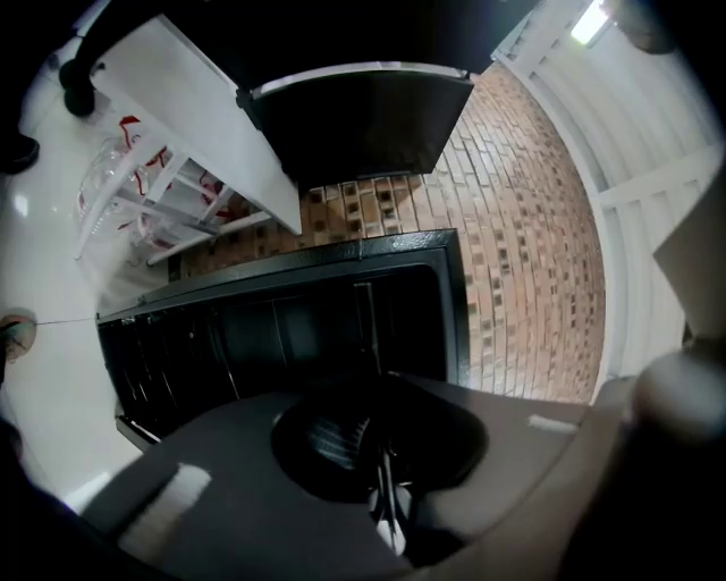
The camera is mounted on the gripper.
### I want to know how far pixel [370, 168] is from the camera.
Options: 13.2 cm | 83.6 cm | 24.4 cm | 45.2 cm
45.2 cm

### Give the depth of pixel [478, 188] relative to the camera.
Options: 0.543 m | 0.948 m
0.543 m

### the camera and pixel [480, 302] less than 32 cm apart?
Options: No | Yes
No

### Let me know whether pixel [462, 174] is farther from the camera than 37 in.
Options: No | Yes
No

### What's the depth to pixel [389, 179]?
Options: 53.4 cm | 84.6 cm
53.4 cm

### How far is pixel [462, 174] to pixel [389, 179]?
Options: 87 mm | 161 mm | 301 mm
301 mm

